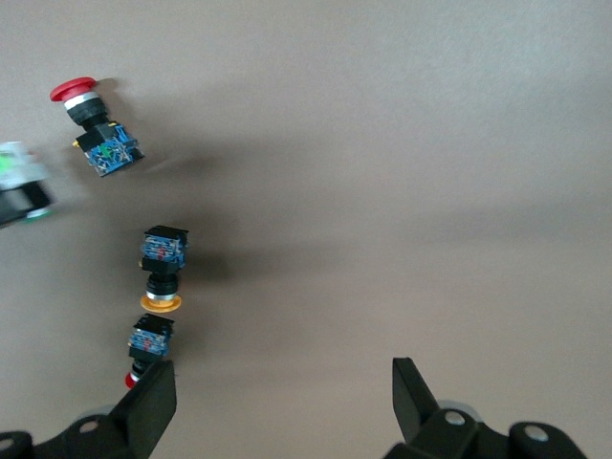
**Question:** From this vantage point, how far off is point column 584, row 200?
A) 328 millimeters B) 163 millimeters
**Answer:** A)

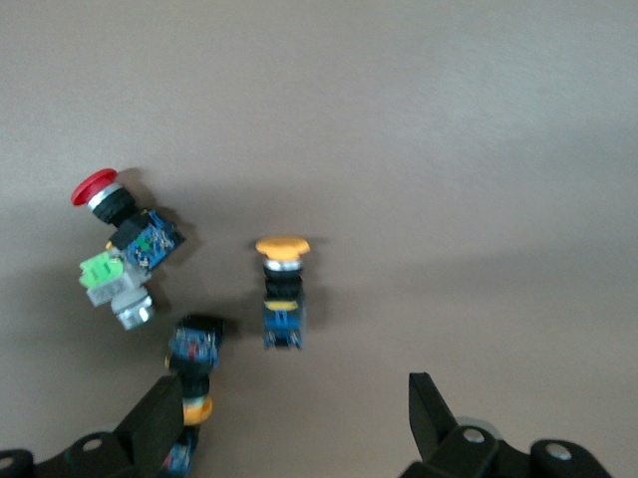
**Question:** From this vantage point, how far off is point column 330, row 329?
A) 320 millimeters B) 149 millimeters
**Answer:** A)

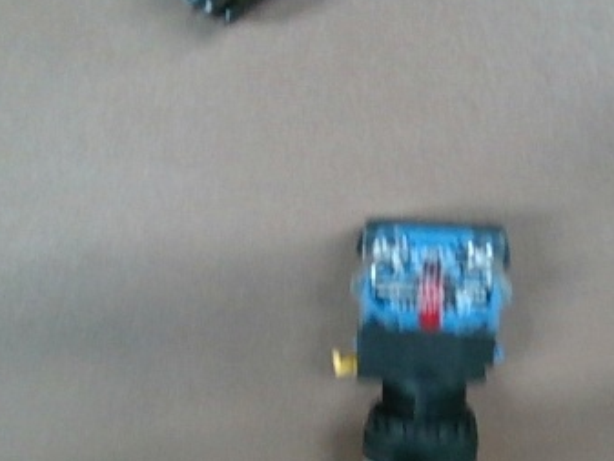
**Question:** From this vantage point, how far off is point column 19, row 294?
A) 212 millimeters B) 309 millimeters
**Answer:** A)

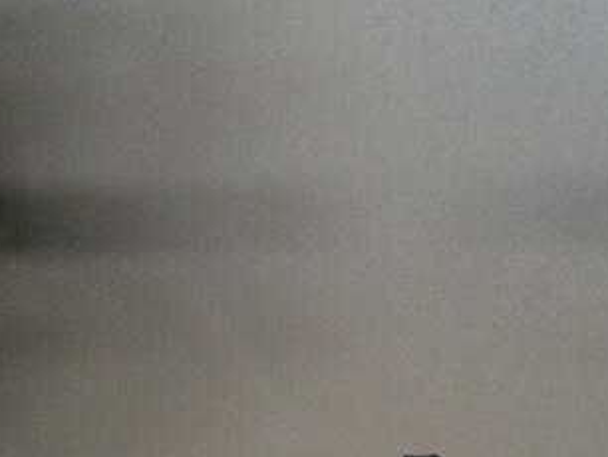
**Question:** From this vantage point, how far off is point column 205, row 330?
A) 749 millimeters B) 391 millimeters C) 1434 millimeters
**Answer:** B)

